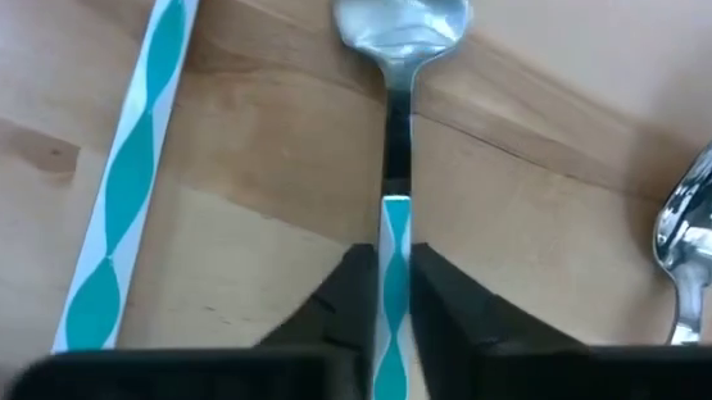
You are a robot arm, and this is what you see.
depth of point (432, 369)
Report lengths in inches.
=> Point (432, 369) sits 3.4 inches from the camera.
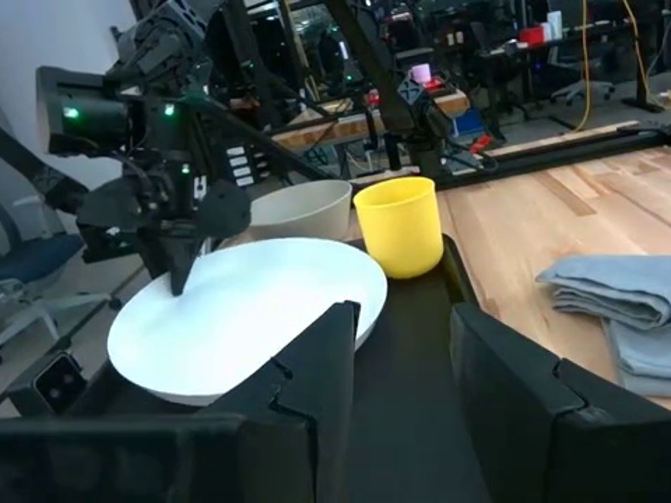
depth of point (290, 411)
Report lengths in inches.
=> Point (290, 411) sits 2.4 inches from the camera.
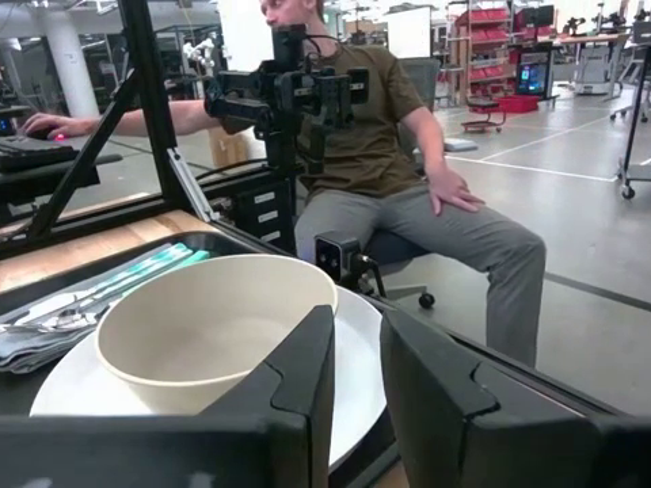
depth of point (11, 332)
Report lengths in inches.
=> Point (11, 332) sits 16.0 inches from the camera.
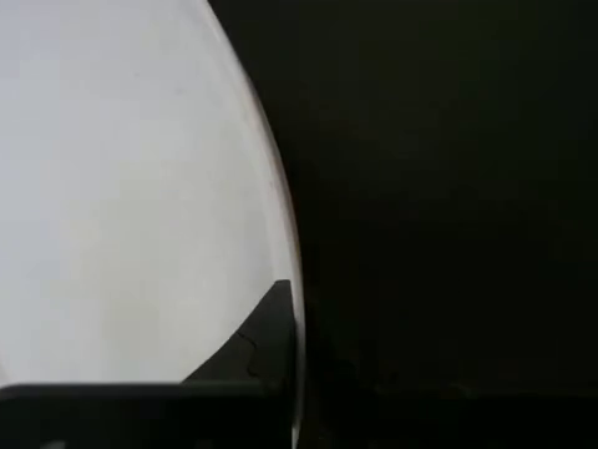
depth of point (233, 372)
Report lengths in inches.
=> Point (233, 372) sits 2.4 inches from the camera.
